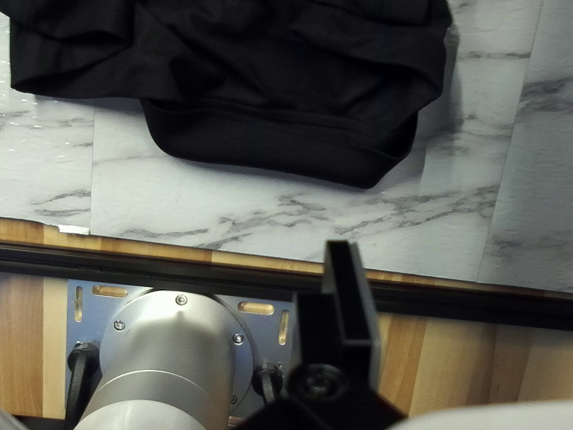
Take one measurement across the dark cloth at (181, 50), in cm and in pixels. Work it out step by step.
Actual span ≈ 29.4 cm
Edge pixels: (11, 50), (444, 50)
Span in the image = 444 − 11 = 433 px
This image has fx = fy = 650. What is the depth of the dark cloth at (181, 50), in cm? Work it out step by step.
Depth = focal length × actual span ÷ span in the image = 650 × 29.4 ÷ 433 = 44.1 cm
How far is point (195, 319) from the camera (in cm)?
48.4
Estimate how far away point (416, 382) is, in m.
0.551
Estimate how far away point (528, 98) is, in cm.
47.3
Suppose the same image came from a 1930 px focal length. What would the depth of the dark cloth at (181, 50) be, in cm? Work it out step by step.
Depth = focal length × actual span ÷ span in the image = 1930 × 29.4 ÷ 433 = 131.0 cm
